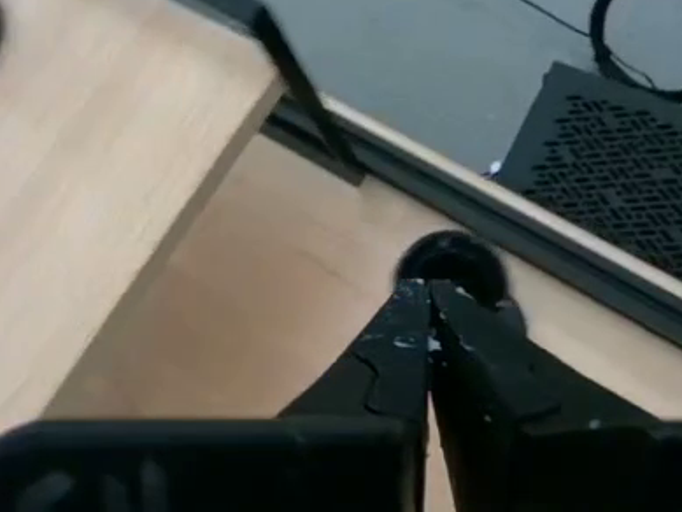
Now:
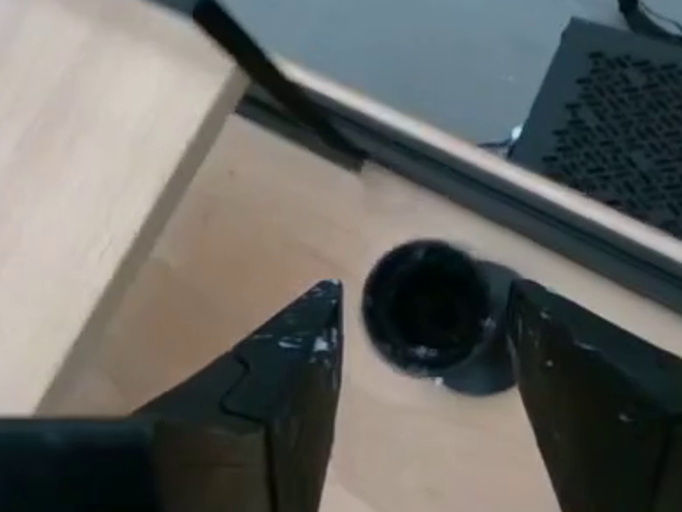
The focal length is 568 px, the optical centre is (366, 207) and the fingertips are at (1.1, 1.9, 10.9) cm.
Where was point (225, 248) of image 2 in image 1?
[228, 251]
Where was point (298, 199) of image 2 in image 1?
[302, 208]
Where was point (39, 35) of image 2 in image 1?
[88, 34]
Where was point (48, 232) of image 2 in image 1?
[85, 217]
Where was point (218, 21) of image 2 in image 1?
[270, 32]
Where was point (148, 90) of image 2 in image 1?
[190, 92]
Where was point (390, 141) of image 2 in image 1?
[393, 158]
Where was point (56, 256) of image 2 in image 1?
[92, 241]
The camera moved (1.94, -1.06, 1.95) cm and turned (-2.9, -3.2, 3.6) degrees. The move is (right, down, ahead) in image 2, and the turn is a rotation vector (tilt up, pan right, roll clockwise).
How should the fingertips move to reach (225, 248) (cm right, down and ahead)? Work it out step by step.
In image 1: (228, 251)
Lens distortion: small
With the camera's turn undone = (228, 251) rotated by (2.9, 3.2, -3.6) degrees = (264, 229)
Parallax in x = 264 - 225 = 39 px
Pixels from centre = 264 - 366 = -102 px
Depth = (focal length · move right - pixels from centre · move ahead) / parallax = (568 · 1.94 - (-102) · 1.95) / 39 = (1101.92 - (-198.9)) / 39 = 1300.82 / 39 = 33.4 cm
Right of the camera = (x - centre x) · depth / focal length = (225 - 366) · 33.4 / 568 = -8.3 cm
Down from the camera = (y - centre y) · depth / focal length = (248 - 207) · 33.4 / 568 = 2.4 cm
From the fingertips = (right, down, depth) - fingertips = (-8.3, 2.4, 33.4) - (1.1, 1.9, 10.9) = (-9.4, 0.5, 22.5) cm
Would closing now pinch that exact spot? no
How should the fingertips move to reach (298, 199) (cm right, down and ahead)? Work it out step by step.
In image 1: (302, 208)
Lens distortion: small
With the camera's turn undone = (302, 208) rotated by (2.9, 3.2, -3.6) degrees = (333, 182)
Parallax in x = 333 - 298 = 35 px
Pixels from centre = 333 - 366 = -33 px
Depth = (focal length · move right - pixels from centre · move ahead) / parallax = (568 · 1.94 - (-33) · 1.95) / 35 = (1101.92 - (-64.35)) / 35 = 1166.27 / 35 = 33.3 cm
Right of the camera = (x - centre x) · depth / focal length = (298 - 366) · 33.3 / 568 = -4.0 cm
Down from the camera = (y - centre y) · depth / focal length = (199 - 207) · 33.3 / 568 = -0.5 cm
From the fingertips = (right, down, depth) - fingertips = (-4.0, -0.5, 33.3) - (1.1, 1.9, 10.9) = (-5.1, -2.4, 22.4) cm
Would closing now pinch that exact spot? no
